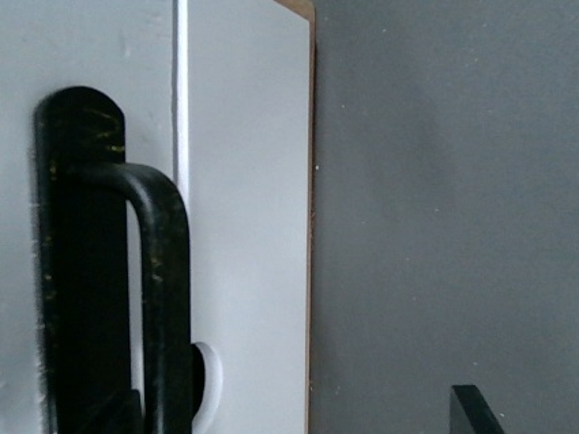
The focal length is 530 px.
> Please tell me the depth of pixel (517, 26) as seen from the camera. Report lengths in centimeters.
24.3
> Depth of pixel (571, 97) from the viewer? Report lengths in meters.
0.235
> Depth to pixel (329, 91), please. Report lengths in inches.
11.4
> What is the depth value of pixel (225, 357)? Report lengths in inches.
8.8
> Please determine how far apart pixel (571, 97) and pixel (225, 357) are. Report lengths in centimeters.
19.5
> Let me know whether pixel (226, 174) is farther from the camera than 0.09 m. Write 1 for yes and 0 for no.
1
